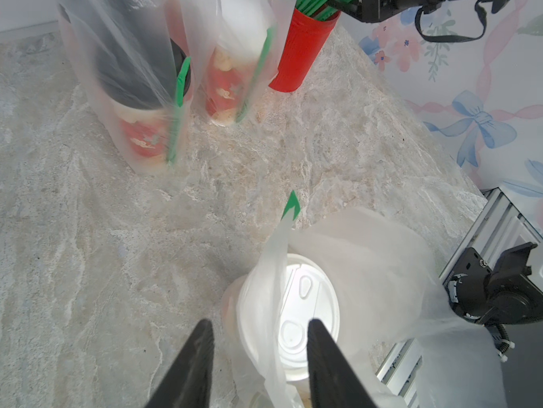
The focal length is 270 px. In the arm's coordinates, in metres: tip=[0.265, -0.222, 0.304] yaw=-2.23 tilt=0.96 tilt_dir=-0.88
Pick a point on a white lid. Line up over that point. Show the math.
White lid: at (308, 300)
Where the gripper would land: (198, 320)
Error right in the picture ≈ 0.072 m
Error up in the picture ≈ 0.014 m
Picture right, in the arm's axes = (cos(yaw), sin(yaw)) = (cos(-2.23), sin(-2.23)) = (-0.612, -0.790)
Picture up, in the arm's axes = (-sin(yaw), cos(yaw)) = (0.790, -0.612)
Move = error right × picture right + error up × picture up = 0.072 × (-0.612, -0.790) + 0.014 × (0.790, -0.612) = (-0.033, -0.065) m
New position = tip + move = (0.265, -0.222) + (-0.033, -0.065) = (0.232, -0.287) m
Length of the move = √((-0.033)² + (-0.065)²) = 0.073 m
Lined up to begin with (within 0.02 m)? 0.073 ≥ 0.02, so no
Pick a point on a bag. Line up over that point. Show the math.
Bag: at (139, 30)
Where the gripper would land: (198, 320)
Error right in the picture ≈ -0.078 m
Error up in the picture ≈ 0.172 m
Picture right, in the arm's axes = (cos(yaw), sin(yaw)) = (cos(-2.23), sin(-2.23)) = (-0.612, -0.790)
Picture up, in the arm's axes = (-sin(yaw), cos(yaw)) = (0.790, -0.612)
Move = error right × picture right + error up × picture up = -0.078 × (-0.612, -0.790) + 0.172 × (0.790, -0.612) = (0.184, -0.044) m
New position = tip + move = (0.265, -0.222) + (0.184, -0.044) = (0.449, -0.266) m
Length of the move = √(0.184² + (-0.044)²) = 0.189 m
Lined up to begin with (within 0.02 m)? 0.189 ≥ 0.02, so no
